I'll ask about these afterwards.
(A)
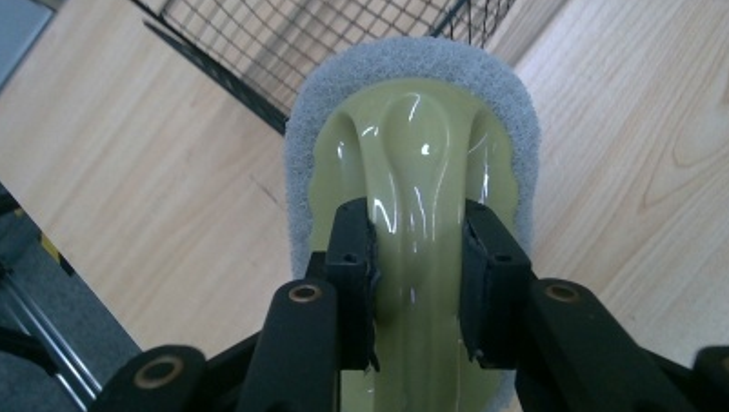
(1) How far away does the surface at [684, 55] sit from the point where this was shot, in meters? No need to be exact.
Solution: 0.22
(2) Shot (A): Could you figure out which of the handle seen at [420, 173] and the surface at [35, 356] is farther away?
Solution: surface at [35, 356]
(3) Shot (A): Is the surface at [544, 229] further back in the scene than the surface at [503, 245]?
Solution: Yes.
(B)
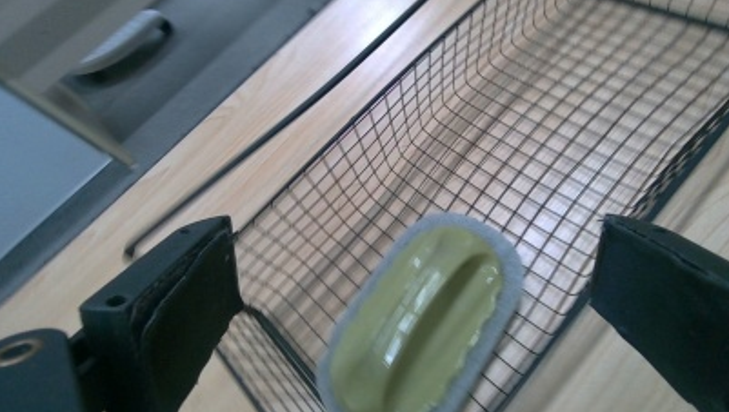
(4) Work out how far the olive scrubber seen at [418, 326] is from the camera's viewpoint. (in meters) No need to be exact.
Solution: 0.19
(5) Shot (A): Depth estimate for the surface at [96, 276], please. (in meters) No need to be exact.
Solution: 0.31
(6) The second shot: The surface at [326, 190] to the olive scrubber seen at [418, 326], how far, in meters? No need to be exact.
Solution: 0.14
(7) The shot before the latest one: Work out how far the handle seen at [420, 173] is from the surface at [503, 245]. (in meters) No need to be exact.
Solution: 0.02
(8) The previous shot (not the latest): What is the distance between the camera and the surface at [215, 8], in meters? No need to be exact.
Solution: 0.31
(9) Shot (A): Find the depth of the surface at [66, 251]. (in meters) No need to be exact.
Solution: 0.32
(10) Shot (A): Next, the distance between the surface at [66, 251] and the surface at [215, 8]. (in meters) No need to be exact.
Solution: 0.23
